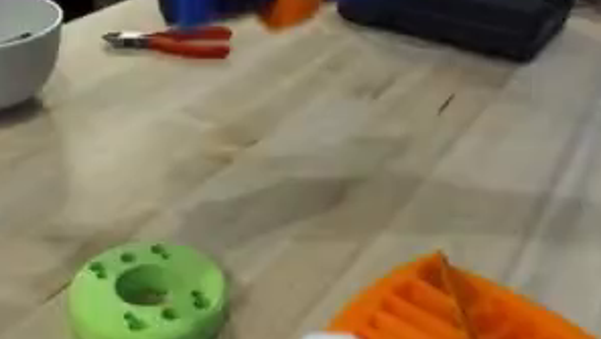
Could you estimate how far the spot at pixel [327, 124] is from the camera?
About 64.8 centimeters.

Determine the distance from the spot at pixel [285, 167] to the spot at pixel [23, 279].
~22.1 centimeters

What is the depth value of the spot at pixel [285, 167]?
Around 57.9 centimeters.

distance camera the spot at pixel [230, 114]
Approximately 65.3 centimeters.

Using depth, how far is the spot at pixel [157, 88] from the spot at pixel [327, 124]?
Around 16.8 centimeters.

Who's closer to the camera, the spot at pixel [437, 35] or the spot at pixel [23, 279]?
The spot at pixel [23, 279] is in front.

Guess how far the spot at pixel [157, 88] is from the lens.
Depth: 69.5 centimeters.

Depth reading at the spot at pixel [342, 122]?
The spot at pixel [342, 122] sits about 65.4 centimeters away.

